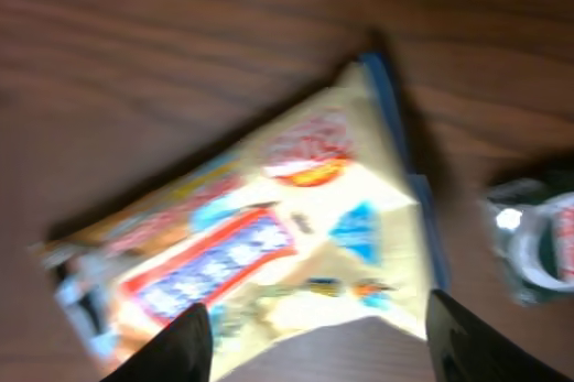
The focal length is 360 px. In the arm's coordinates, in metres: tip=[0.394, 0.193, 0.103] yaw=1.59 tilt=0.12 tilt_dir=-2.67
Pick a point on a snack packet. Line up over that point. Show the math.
Snack packet: pixel (564, 204)
Spot straight below the gripper: (316, 220)
Gap right in the picture ≈ 0.118 m
Gap up in the picture ≈ 0.007 m
Picture right, in the arm's axes = (cos(yaw), sin(yaw)) = (cos(1.59), sin(1.59)) = (-0.019, 1.000)
Picture up, in the arm's axes = (-sin(yaw), cos(yaw)) = (-1.000, -0.019)
Move = gap right × picture right + gap up × picture up = 0.118 × (-0.019, 1.000) + 0.007 × (-1.000, -0.019) = (-0.009, 0.118) m
New position = tip + move = (0.394, 0.193) + (-0.009, 0.118) = (0.385, 0.311) m
Length of the move = √((-0.009)² + 0.118²) = 0.118 m
Lined up before moving (within 0.02 m)? 0.118 ≥ 0.02, so no
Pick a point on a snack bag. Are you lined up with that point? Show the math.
Snack bag: pixel (284, 237)
Spot straight below the gripper: (316, 220)
Gap right in the picture ≈ -0.015 m
Gap up in the picture ≈ -0.009 m
Picture right, in the arm's axes = (cos(yaw), sin(yaw)) = (cos(1.59), sin(1.59)) = (-0.019, 1.000)
Picture up, in the arm's axes = (-sin(yaw), cos(yaw)) = (-1.000, -0.019)
Move = gap right × picture right + gap up × picture up = -0.015 × (-0.019, 1.000) + (-0.009) × (-1.000, -0.019) = (0.009, -0.015) m
New position = tip + move = (0.394, 0.193) + (0.009, -0.015) = (0.403, 0.178) m
Length of the move = √(0.009² + (-0.015)²) = 0.017 m
Lined up (within 0.02 m)? 0.017 < 0.02, so yes
